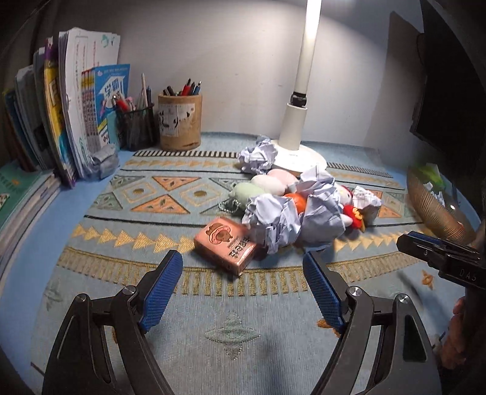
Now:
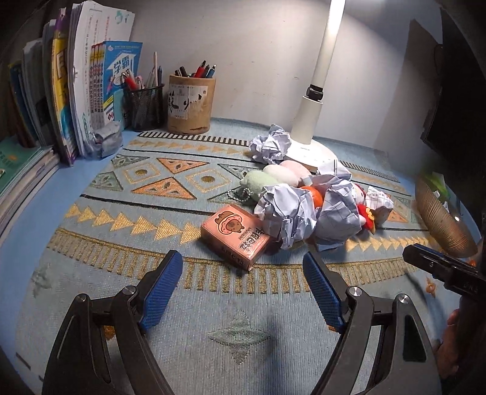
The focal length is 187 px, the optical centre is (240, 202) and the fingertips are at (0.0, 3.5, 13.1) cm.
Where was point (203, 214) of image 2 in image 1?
[196, 227]
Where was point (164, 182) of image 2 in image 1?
[160, 199]
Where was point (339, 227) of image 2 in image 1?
[322, 230]
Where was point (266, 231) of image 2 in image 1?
[253, 239]
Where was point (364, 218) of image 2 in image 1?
[351, 219]
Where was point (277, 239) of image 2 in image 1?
[263, 245]
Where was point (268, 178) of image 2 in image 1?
[255, 189]
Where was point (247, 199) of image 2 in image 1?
[236, 210]
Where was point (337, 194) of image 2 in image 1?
[318, 199]
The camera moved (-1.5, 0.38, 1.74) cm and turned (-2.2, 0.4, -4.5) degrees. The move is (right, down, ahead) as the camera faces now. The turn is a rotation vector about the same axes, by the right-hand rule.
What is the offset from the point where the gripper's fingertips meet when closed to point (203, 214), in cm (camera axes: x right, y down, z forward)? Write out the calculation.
Match in image 1: (196, 227)
Lens distortion: small
With the camera's turn undone = (196, 227) rotated by (2.2, -0.4, 4.5) degrees = (193, 216)
Disparity in x = 193 − 203 = -10 px
Pixels from centre = 193 − 240 = -47 px
Depth = (focal length × move right − pixels from centre × move ahead) ÷ disparity = (187 × (-1.5) − (-47) × 1.74) ÷ (-10) = (-280.5 − (-81.78)) ÷ (-10) = -198.72 ÷ (-10) = 19.9 cm
Right of the camera = (x − centre x) × depth ÷ focal length = (203 − 240) × 19.9 ÷ 187 = -3.9 cm
Down from the camera = (y − centre y) × depth ÷ focal length = (214 − 202) × 19.9 ÷ 187 = 1.3 cm
From the fingertips = (right, down, depth) − fingertips = (-3.9, 1.3, 19.9) − (0.0, 3.5, 13.1) = (-3.9, -2.2, 6.8) cm
If I closed now, would that point be between the fingertips? no
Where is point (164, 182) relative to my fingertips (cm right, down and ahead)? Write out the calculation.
Match in image 1: (160, 199)
Lens distortion: small
With the camera's turn undone = (160, 199) rotated by (2.2, -0.4, 4.5) degrees = (159, 185)
Disparity in x = 159 − 164 = -5 px, too small to triangulate
Depth by eye ≈ 23.1 cm
Right of the camera ≈ -10.0 cm
Down from the camera ≈ -2.7 cm
From the fingertips = (right, down, depth) − fingertips = (-10.0, -2.7, 23.1) − (0.0, 3.5, 13.1) = (-10.0, -6.2, 10.0) cm
If I closed now, would that point be between the fingertips? no
